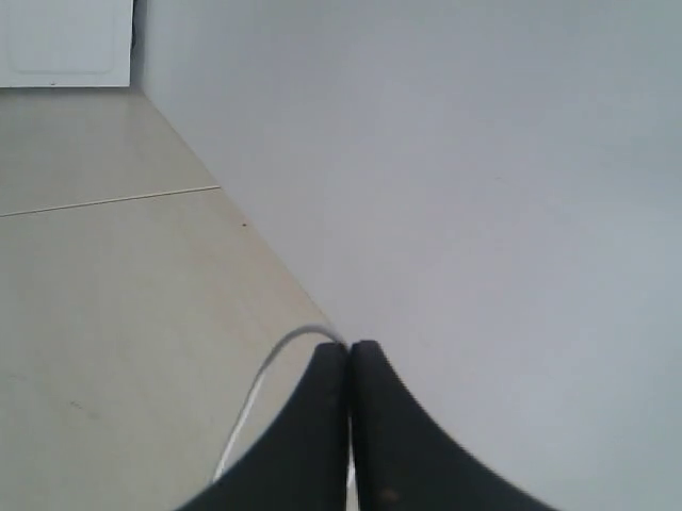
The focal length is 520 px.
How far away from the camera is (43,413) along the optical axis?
1.935 feet

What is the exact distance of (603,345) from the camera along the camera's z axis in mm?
463

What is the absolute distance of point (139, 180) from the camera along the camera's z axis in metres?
0.97

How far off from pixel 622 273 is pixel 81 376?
59.5 cm

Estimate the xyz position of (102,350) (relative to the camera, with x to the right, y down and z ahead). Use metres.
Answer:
(-0.300, 0.147, 0.671)

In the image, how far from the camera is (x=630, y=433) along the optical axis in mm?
456

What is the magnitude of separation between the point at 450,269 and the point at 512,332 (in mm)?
95

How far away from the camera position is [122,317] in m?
0.72

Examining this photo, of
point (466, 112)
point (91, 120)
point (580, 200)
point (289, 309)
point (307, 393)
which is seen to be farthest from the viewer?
point (91, 120)

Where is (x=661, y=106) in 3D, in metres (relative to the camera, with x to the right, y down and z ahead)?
(0.235, -0.093, 0.387)

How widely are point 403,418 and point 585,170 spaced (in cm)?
41.8

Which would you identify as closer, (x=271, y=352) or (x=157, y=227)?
(x=271, y=352)

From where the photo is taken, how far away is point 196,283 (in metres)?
0.81

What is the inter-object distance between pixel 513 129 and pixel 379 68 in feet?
0.62

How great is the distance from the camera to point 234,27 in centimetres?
83.8

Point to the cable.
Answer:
(255, 393)

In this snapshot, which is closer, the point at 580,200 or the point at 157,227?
the point at 580,200

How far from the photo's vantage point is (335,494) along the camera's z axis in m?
0.07
